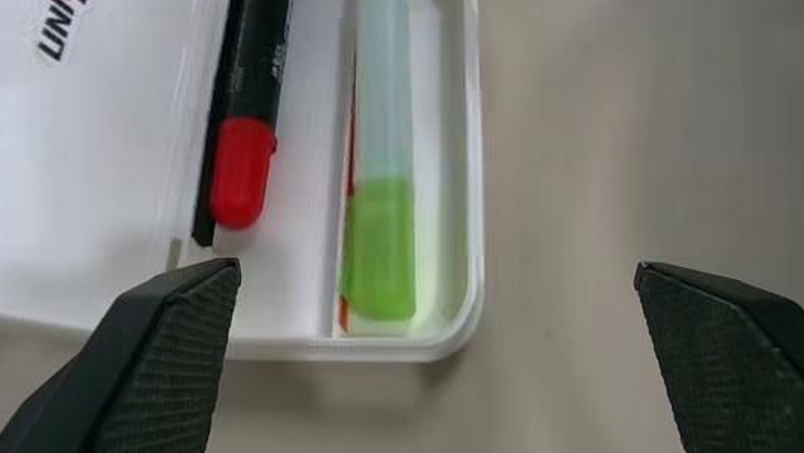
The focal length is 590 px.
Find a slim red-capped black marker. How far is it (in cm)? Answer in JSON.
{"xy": [255, 82], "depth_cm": 16.6}
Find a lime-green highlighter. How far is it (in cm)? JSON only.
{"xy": [380, 213], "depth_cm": 15.9}
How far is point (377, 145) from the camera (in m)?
0.164
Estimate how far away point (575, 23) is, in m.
0.197
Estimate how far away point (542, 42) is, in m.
0.196
